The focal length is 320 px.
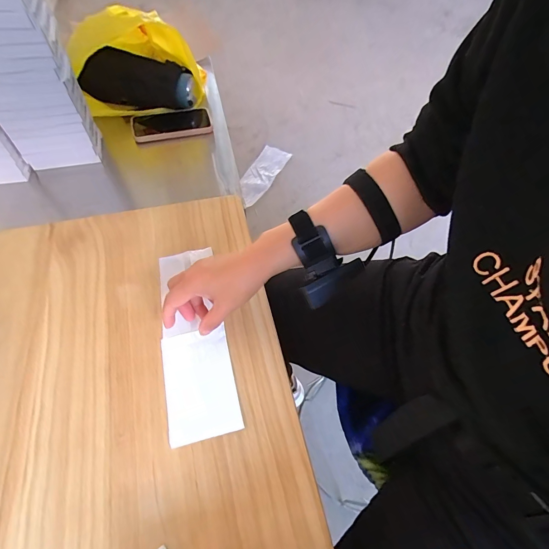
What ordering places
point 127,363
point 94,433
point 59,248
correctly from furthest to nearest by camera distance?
point 59,248 → point 127,363 → point 94,433

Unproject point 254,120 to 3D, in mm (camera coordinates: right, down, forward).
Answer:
(-97, -741, 1592)

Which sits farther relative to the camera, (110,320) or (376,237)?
(110,320)

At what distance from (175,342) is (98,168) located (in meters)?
0.471

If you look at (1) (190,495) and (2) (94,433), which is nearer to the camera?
(1) (190,495)

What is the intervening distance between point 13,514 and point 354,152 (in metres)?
1.668

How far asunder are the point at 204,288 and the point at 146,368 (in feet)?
0.440

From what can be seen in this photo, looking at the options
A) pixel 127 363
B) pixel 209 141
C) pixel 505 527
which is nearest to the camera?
pixel 505 527

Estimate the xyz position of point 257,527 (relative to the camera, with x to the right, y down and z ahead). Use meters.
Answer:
(-0.016, 0.240, 0.294)

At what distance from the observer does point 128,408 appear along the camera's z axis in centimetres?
35.4

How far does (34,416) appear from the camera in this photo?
0.342 meters

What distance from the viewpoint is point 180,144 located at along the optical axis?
2.364ft

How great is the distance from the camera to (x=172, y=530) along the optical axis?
292mm

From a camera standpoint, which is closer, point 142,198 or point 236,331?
point 236,331

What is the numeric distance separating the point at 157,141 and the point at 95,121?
5.37 inches

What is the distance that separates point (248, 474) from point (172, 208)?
395 mm

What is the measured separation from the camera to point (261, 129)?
1566mm

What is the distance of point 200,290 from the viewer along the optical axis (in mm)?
340

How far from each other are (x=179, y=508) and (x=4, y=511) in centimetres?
16.6

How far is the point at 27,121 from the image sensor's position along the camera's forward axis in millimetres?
549

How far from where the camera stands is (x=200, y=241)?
49.3cm

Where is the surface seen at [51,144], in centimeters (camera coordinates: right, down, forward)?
(-40.6, -23.6, 59.6)

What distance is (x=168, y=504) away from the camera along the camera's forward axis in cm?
30.3
